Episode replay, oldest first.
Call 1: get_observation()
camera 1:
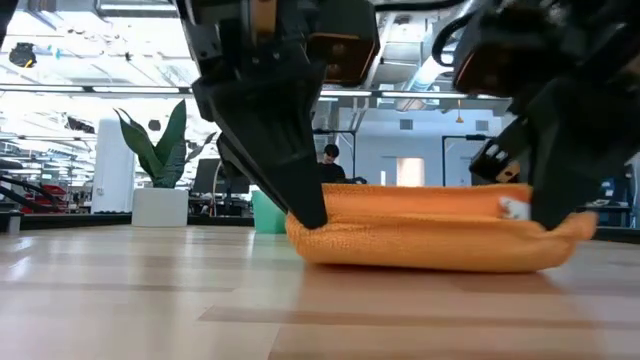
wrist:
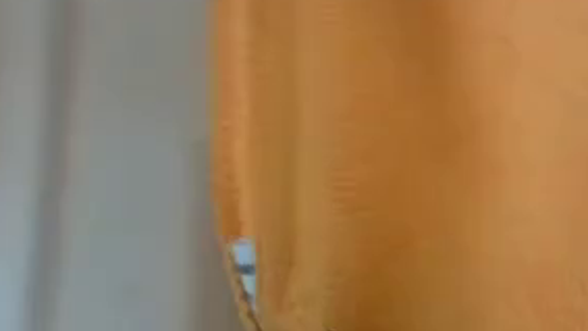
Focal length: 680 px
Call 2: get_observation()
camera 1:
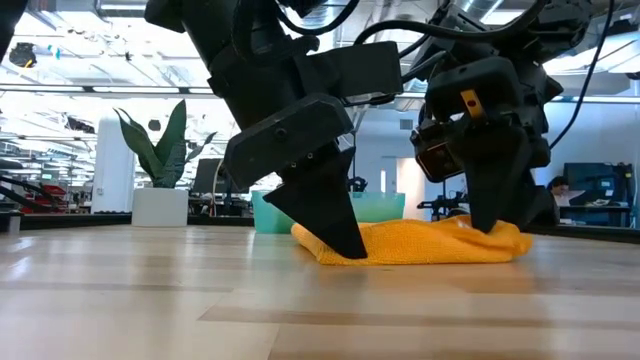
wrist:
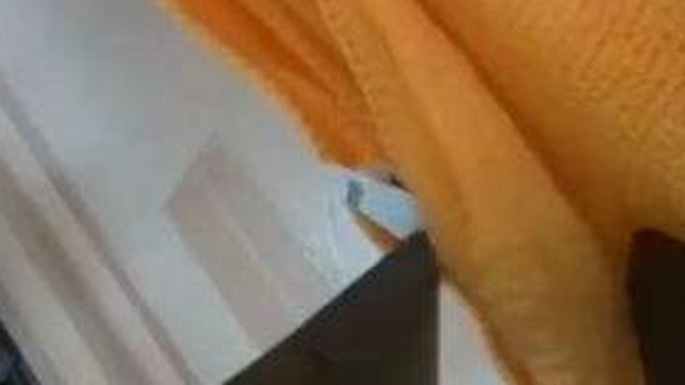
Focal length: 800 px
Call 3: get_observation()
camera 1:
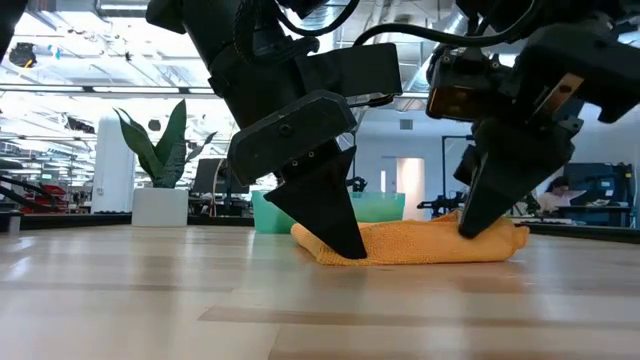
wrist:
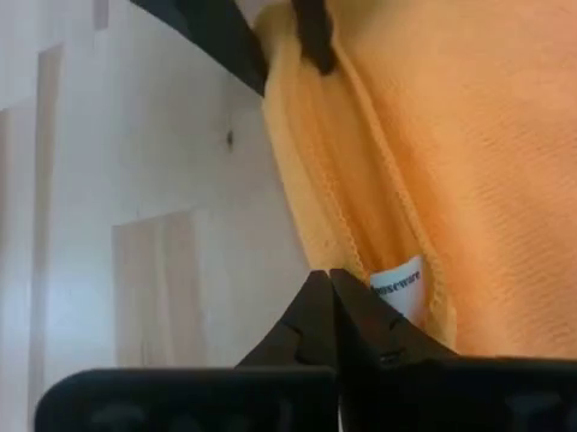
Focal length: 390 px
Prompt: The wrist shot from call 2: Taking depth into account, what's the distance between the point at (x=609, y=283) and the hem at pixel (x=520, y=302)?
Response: As the crow flies, the point at (x=609, y=283) to the hem at pixel (x=520, y=302) is 1.2 cm.

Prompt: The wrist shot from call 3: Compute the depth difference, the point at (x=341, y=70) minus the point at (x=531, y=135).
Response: Relative to the camera, the point at (x=341, y=70) is deeper than the point at (x=531, y=135) by 2.2 cm.

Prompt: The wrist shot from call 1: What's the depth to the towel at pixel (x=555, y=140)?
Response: The towel at pixel (x=555, y=140) is at a depth of 13.6 cm.

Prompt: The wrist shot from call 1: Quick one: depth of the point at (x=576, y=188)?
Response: Seen from the camera, the point at (x=576, y=188) lies at a depth of 13.3 cm.

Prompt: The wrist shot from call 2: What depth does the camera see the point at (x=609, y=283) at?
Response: The z-distance from the camera to the point at (x=609, y=283) is 10.1 cm.

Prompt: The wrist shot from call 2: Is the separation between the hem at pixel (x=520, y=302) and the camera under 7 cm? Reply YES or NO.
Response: NO

